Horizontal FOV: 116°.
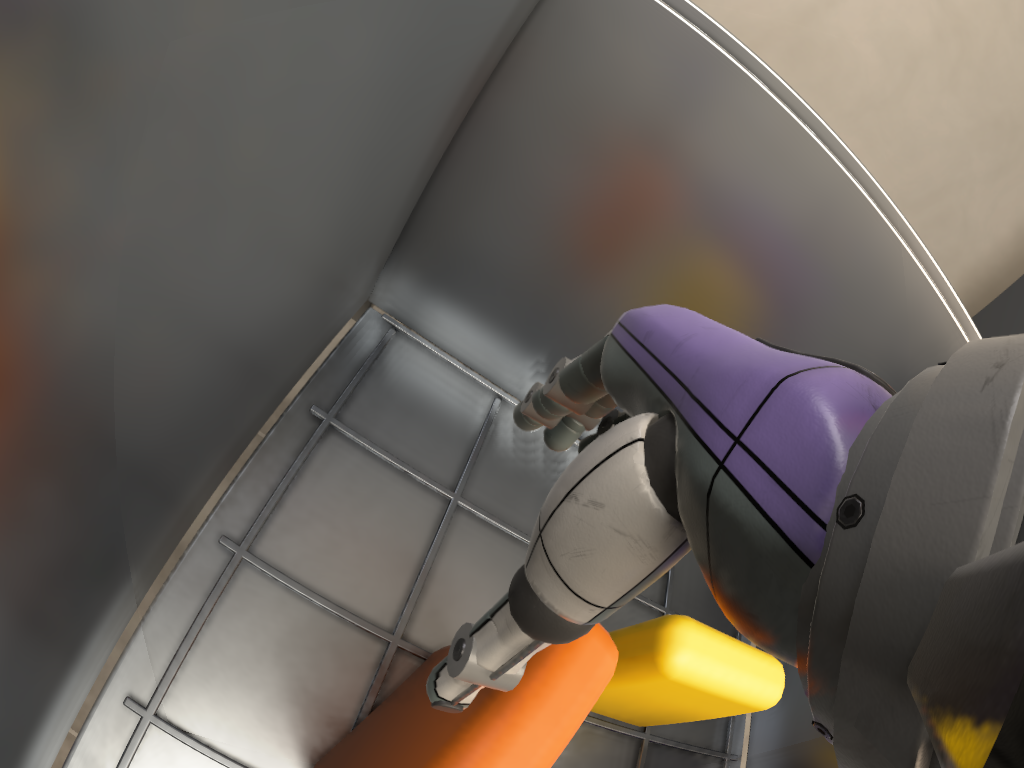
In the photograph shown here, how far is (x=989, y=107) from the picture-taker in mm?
1079

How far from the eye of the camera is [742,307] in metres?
0.431

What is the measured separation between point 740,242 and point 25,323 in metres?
0.452

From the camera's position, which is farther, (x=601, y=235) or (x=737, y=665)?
(x=601, y=235)

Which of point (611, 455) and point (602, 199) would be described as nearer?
point (611, 455)

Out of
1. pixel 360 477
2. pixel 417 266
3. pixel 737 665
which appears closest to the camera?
pixel 737 665

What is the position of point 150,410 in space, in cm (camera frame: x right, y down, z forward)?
(-14.7, 1.1, 17.0)

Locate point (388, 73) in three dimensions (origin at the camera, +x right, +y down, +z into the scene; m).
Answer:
(-0.054, -0.136, 0.189)

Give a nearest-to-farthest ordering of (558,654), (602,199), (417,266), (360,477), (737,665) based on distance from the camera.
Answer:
(558,654) → (737,665) → (602,199) → (360,477) → (417,266)

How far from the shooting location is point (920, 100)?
120.3 centimetres

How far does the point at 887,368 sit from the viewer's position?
417 millimetres

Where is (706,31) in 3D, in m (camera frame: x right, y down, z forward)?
(0.146, -0.264, 0.296)

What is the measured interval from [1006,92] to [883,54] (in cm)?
57.9

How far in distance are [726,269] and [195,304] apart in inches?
15.84

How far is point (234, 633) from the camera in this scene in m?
0.304

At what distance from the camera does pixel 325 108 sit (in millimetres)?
162

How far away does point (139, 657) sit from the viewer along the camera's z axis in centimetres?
25.3

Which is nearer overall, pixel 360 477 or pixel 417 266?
pixel 360 477

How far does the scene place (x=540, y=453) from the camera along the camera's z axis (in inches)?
22.23

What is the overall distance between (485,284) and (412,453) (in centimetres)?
18.0

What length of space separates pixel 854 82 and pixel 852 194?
160.5 cm

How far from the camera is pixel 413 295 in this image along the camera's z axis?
0.529m

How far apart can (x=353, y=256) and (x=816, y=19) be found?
1815 mm
